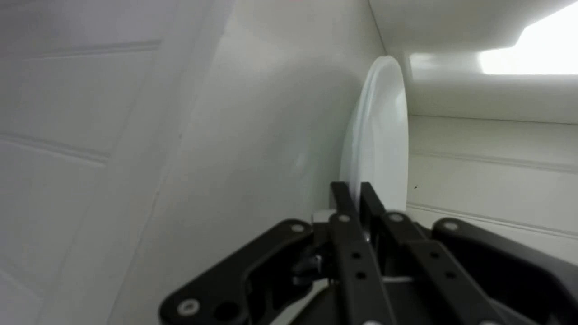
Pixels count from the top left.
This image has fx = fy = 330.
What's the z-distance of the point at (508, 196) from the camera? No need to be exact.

Estimated at 32cm.

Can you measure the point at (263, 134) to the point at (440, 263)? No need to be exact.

9cm

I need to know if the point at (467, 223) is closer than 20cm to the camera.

yep

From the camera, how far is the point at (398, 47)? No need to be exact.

Around 29cm.

